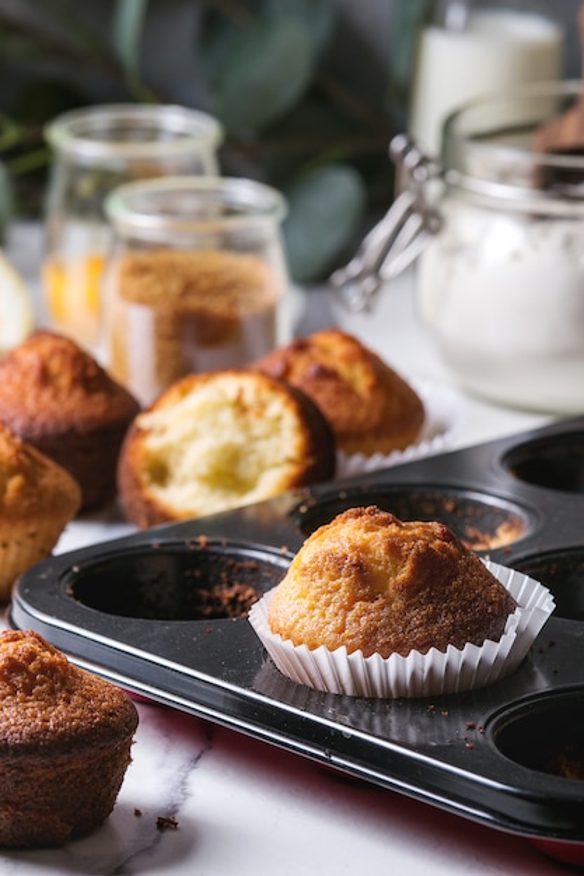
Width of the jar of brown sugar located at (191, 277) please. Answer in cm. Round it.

about 8 cm

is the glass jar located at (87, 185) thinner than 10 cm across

yep

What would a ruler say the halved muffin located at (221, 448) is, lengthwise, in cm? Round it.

about 7 cm

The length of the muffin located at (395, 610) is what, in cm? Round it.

about 7 cm

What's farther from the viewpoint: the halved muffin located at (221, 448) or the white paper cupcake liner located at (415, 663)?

the halved muffin

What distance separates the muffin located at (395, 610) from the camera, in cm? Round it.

about 65 cm

